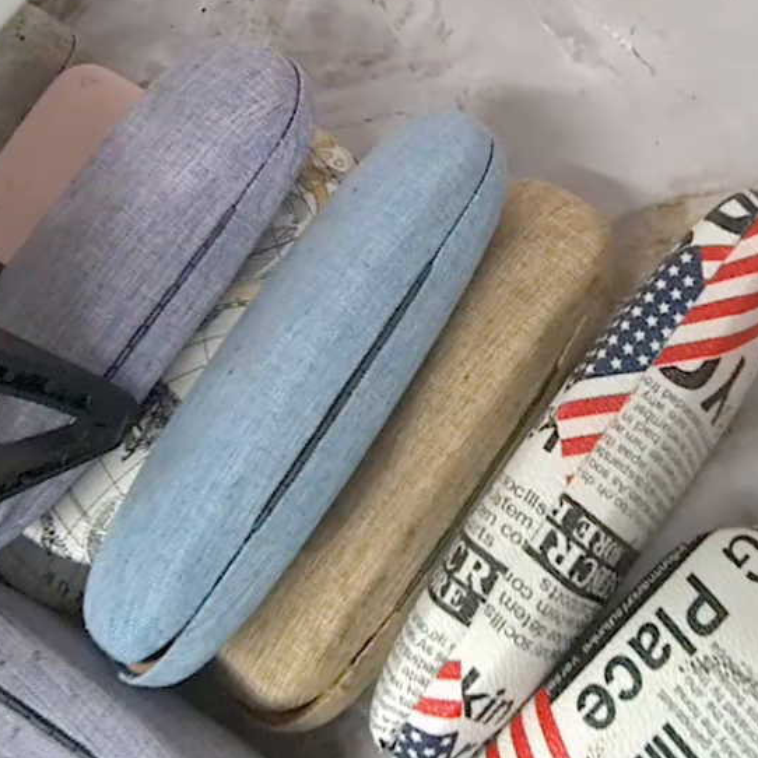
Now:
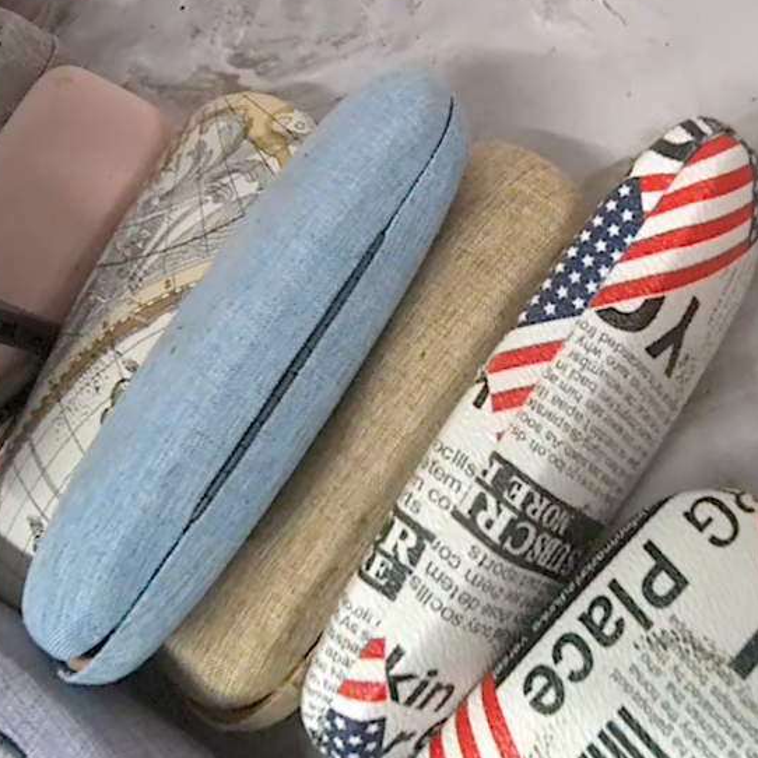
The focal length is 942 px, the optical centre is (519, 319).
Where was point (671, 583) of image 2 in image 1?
[713, 614]
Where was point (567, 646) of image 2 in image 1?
[617, 668]
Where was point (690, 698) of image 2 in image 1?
[727, 716]
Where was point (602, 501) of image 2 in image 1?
[645, 534]
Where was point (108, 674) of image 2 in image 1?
[170, 677]
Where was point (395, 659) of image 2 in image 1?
[470, 680]
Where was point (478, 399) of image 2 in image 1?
[548, 443]
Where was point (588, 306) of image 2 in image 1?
[652, 364]
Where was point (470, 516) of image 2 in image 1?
[541, 552]
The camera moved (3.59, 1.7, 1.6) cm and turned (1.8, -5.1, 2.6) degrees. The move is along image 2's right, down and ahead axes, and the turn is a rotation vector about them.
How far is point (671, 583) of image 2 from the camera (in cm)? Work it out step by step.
In image 1: (713, 614)
Lens distortion: small, but non-square pixels can throw off triangulation
Depth by eye ≈ 19.6 cm
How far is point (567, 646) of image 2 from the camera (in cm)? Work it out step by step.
In image 1: (617, 668)
Lens distortion: small, but non-square pixels can throw off triangulation
Depth by eye ≈ 19.7 cm
